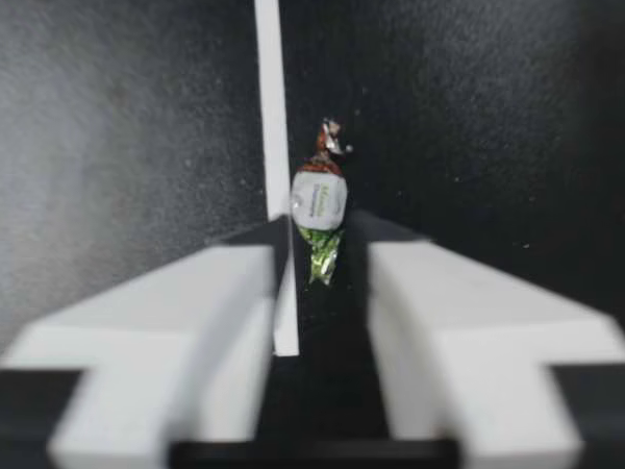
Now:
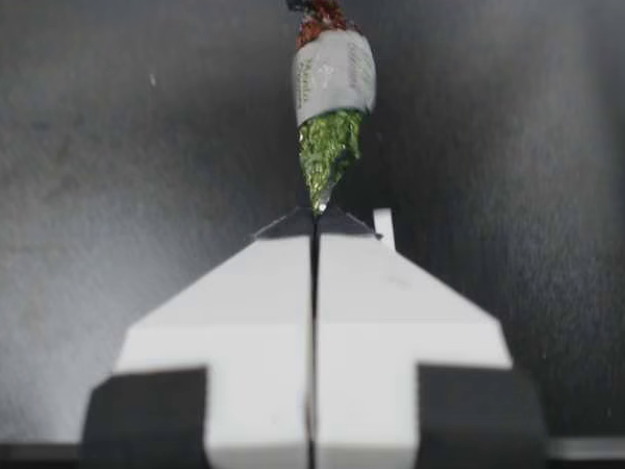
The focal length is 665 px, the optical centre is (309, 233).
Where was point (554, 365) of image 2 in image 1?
[469, 211]
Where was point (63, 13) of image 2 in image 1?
out of view
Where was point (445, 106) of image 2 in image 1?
out of view
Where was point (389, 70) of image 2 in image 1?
out of view
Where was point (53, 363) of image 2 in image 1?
out of view
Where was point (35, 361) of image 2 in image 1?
out of view
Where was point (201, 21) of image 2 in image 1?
out of view
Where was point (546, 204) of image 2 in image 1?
[480, 3]
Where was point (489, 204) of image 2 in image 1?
[407, 0]
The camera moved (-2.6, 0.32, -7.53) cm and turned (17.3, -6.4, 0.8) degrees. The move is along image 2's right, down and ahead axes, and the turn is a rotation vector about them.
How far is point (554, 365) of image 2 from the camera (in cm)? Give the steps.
In image 1: (469, 211)
Lens distortion: small
Without the rotation = (469, 211) rotated by (-17.3, 6.4, -0.8) degrees = (559, 416)
Disparity in y = 416 - 365 = 51 px
Pixels from centre = 416 - 233 = 183 px
Depth = (focal length * move down - pixels from centre * move ahead) / disparity = (665 * 0.32 - 183 * (-7.53)) / 51 = (212.8 - (-1377.99)) / 51 = 1590.79 / 51 = 31.2 cm
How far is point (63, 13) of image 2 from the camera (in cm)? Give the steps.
In image 1: out of view, so can't triangulate
Depth: about 44.2 cm
